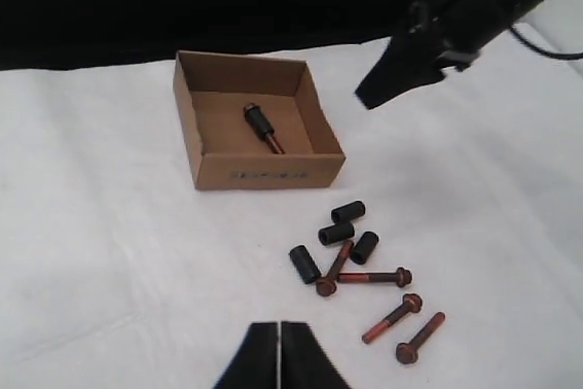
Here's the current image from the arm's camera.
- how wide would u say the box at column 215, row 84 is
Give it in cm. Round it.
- 15cm
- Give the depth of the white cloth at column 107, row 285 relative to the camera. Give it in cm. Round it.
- 41cm
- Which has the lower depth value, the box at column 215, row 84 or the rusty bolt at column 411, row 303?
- The rusty bolt
